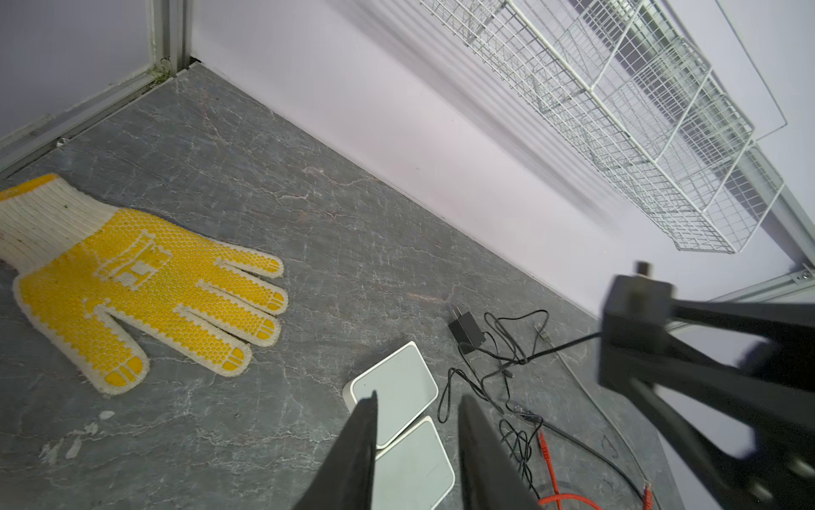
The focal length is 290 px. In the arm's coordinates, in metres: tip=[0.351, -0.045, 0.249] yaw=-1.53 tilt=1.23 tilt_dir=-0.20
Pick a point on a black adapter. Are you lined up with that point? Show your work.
Black adapter: at (465, 330)
Spot straight below the gripper: (255, 473)
Offset right in the picture ≈ 0.237 m
Offset up in the picture ≈ 0.167 m
Picture right, in the arm's axes = (cos(yaw), sin(yaw)) = (cos(-1.53), sin(-1.53)) = (0.041, -0.999)
Picture up, in the arm's axes = (-sin(yaw), cos(yaw)) = (0.999, 0.041)
Move = offset right · picture right + offset up · picture up = 0.237 · (0.041, -0.999) + 0.167 · (0.999, 0.041) = (0.177, -0.230) m
Goal = tip + move = (0.351, -0.045) + (0.177, -0.230) = (0.528, -0.275) m
Length of the move = √(0.177² + (-0.230)²) = 0.290 m
Lined up (within 0.02 m)? 0.290 ≥ 0.02, so no
